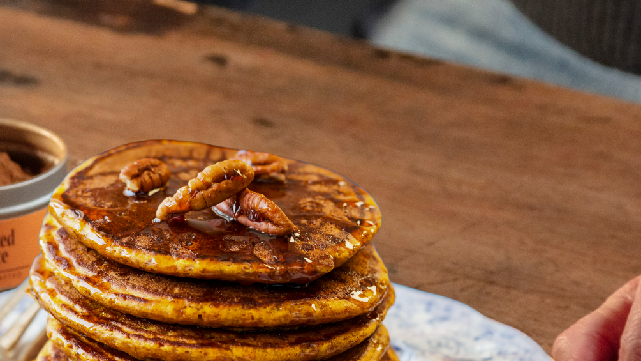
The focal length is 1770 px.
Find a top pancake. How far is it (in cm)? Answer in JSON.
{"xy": [206, 231], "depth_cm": 60.9}
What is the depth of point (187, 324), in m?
0.60
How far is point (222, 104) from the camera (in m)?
0.99
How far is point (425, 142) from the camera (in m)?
0.96
